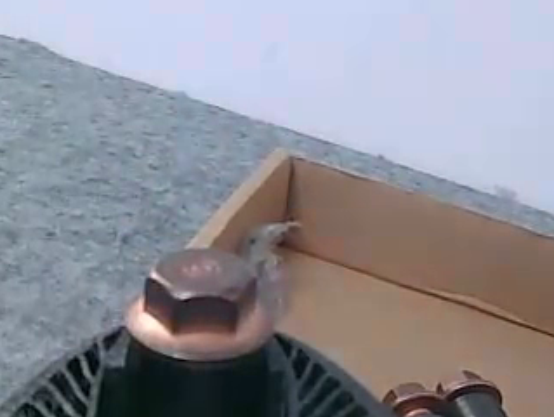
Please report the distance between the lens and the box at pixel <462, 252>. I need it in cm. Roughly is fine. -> 32 centimetres
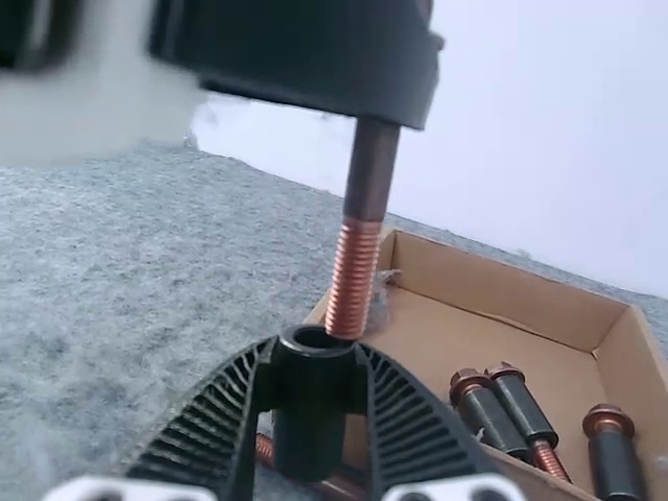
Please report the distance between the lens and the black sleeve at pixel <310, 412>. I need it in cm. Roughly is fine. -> 11 centimetres
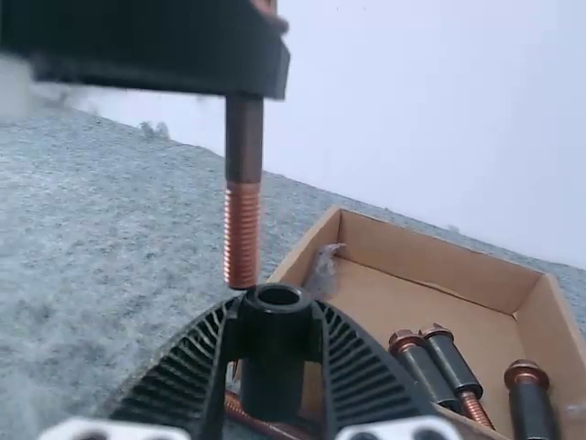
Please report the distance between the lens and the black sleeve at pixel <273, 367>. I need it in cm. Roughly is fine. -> 12 centimetres
